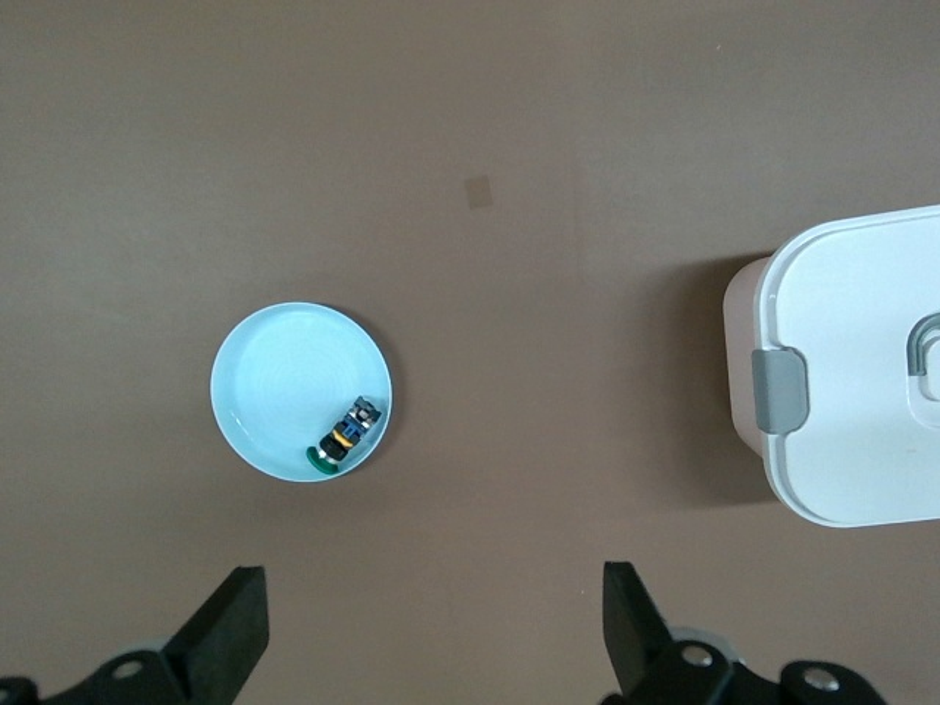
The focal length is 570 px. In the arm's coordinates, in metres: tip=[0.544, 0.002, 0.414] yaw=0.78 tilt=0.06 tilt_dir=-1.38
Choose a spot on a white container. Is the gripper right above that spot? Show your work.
White container: pixel (833, 316)
Going straight down, the gripper lands at: (479, 361)
Error right in the picture ~ 0.265 m
Error up in the picture ~ 0.052 m
Picture right, in the arm's axes = (cos(yaw), sin(yaw)) = (cos(0.78), sin(0.78)) = (0.711, 0.703)
Picture up, in the arm's axes = (-sin(yaw), cos(yaw)) = (-0.703, 0.711)
Move = error right * picture right + error up * picture up = 0.265 * (0.711, 0.703) + 0.052 * (-0.703, 0.711) = (0.152, 0.223) m
Target = tip + move = (0.544, 0.002) + (0.152, 0.223) = (0.696, 0.225) m
Length of the move = sqrt(0.152**2 + 0.223**2) = 0.270 m
Lined up (within 0.02 m)? 0.270 >= 0.02, so no
